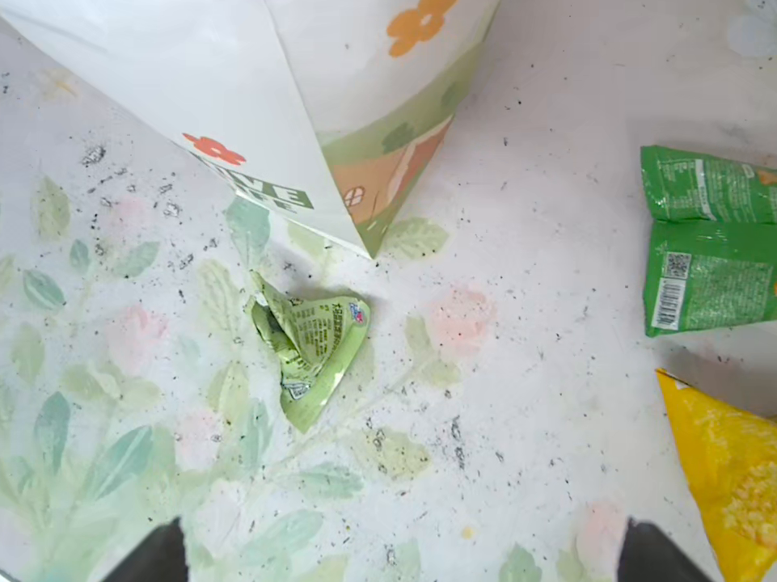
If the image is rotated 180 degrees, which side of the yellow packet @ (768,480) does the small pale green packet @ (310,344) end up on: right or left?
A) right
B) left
A) right
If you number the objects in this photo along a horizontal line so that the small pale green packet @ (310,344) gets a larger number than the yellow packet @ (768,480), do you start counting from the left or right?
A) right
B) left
A) right
